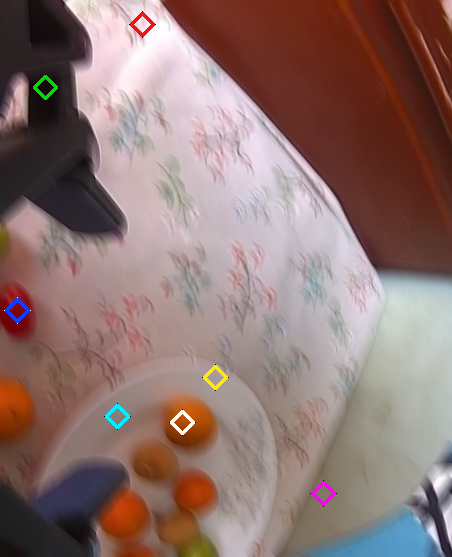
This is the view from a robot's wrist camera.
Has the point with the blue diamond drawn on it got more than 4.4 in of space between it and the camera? yes
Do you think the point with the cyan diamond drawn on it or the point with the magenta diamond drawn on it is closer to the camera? the point with the cyan diamond drawn on it
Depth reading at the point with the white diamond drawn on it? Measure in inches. 11.2 in
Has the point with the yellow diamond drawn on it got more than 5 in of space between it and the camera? yes
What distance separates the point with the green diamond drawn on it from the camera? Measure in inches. 3.6 in
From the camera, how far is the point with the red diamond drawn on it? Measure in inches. 10.9 in
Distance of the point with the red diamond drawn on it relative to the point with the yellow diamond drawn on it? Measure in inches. 9.5 in
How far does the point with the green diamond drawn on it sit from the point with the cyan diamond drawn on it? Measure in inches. 8.6 in
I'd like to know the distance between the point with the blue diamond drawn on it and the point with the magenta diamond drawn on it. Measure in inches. 12.4 in
